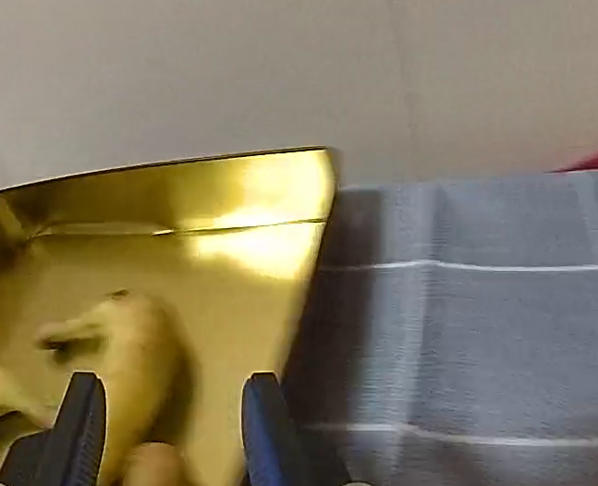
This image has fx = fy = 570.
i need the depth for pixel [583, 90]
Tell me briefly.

Pixel [583, 90] is at a depth of 34.4 centimeters.

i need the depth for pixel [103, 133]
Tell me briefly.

Pixel [103, 133] is at a depth of 44.6 centimeters.

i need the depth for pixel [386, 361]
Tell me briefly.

Pixel [386, 361] is at a depth of 24.3 centimeters.

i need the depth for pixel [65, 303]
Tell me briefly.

Pixel [65, 303] is at a depth of 33.2 centimeters.

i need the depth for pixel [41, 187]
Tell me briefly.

Pixel [41, 187] is at a depth of 38.4 centimeters.

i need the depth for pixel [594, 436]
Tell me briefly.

Pixel [594, 436] is at a depth of 18.6 centimeters.

